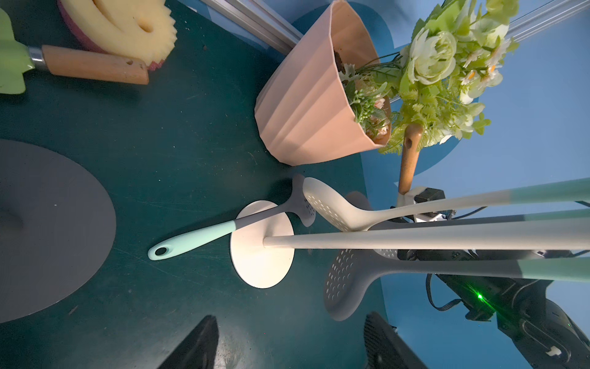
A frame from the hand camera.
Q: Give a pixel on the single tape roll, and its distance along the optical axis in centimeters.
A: I can't tell, because I don't see any single tape roll.
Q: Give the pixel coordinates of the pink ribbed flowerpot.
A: (303, 105)
